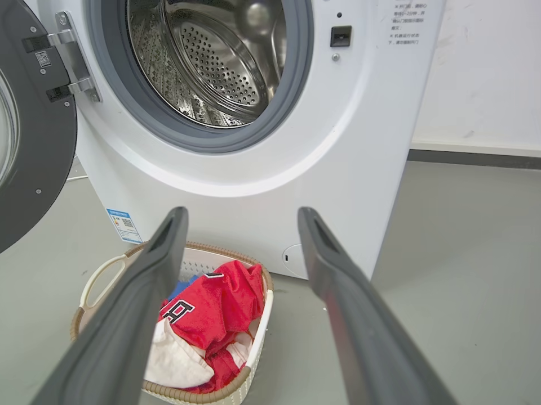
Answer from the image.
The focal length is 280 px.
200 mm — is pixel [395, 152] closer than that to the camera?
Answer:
no
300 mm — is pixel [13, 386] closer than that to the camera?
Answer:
no
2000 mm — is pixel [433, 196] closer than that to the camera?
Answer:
yes
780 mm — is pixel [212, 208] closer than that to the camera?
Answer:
yes
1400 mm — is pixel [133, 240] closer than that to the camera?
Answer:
yes
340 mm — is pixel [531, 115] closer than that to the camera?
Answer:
no
